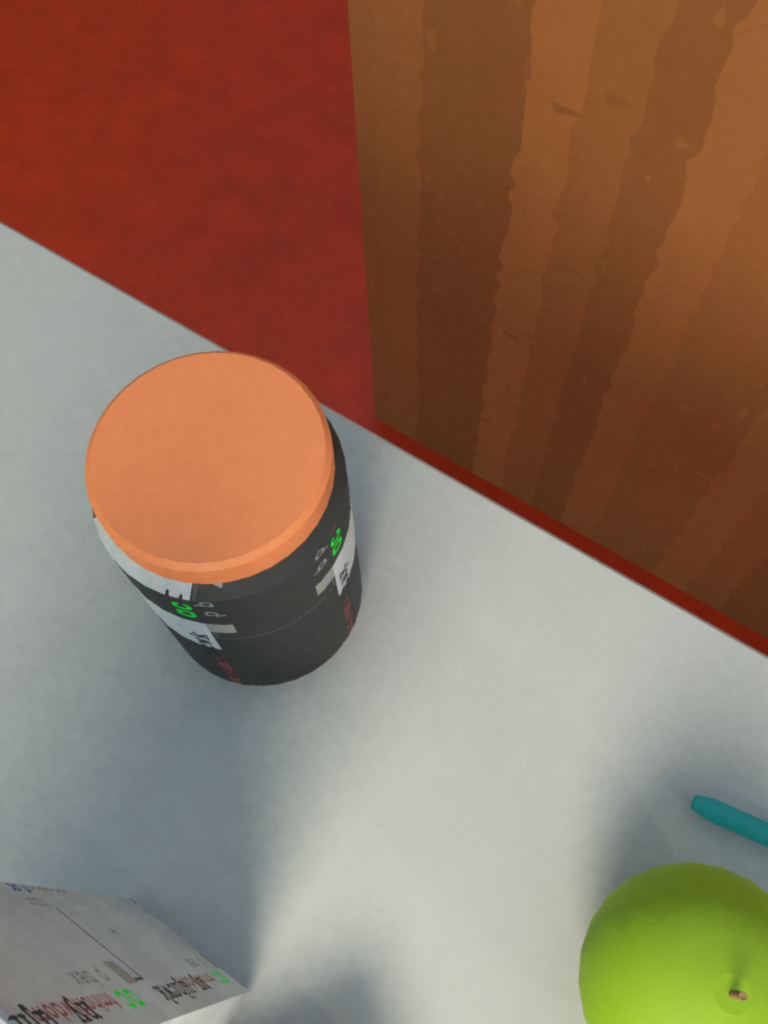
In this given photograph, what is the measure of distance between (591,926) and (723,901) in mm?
49

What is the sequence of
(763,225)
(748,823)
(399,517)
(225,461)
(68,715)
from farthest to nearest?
(763,225)
(399,517)
(68,715)
(748,823)
(225,461)

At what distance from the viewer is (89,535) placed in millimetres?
443

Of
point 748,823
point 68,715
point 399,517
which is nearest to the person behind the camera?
point 748,823

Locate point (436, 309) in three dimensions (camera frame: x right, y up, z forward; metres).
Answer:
(0.057, 0.219, 1.022)

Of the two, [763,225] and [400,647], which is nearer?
[400,647]

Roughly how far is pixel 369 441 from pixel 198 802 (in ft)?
0.601

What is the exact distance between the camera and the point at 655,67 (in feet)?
2.070

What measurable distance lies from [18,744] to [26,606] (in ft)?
0.205

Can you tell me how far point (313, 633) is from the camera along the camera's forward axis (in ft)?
1.205

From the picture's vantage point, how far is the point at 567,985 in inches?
14.24

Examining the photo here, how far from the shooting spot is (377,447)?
459 millimetres

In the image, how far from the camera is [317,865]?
0.382 m

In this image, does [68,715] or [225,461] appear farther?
[68,715]

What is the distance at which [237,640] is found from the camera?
13.51 inches

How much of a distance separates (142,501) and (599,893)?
237mm

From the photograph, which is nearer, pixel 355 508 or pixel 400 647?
pixel 400 647

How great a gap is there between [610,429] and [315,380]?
50.1 centimetres

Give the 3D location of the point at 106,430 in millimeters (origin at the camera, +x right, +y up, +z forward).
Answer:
(-90, 26, 306)

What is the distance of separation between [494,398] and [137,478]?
2.754 feet

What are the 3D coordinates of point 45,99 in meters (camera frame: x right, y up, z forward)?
(-0.577, 0.703, 1.609)

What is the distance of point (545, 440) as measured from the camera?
1.114 metres

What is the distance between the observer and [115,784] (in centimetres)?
39.7
